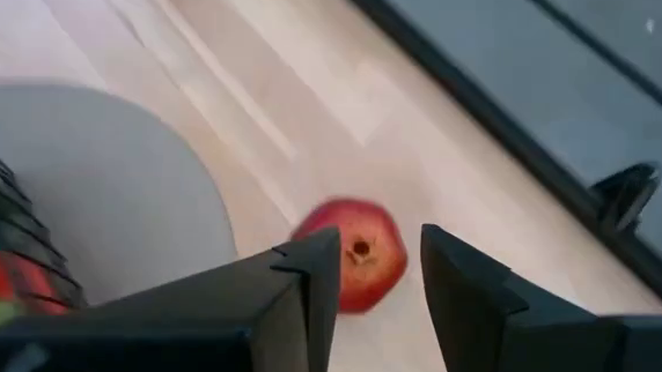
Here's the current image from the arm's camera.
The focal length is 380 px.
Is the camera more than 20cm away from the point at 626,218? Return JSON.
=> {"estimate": true}
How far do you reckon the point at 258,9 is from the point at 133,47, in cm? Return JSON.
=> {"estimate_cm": 12.7}
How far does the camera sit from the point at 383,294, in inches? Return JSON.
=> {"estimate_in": 9.3}
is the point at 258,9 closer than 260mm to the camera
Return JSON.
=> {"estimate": false}
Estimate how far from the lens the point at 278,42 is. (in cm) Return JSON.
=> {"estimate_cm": 36.8}
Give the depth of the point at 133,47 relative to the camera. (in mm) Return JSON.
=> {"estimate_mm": 360}
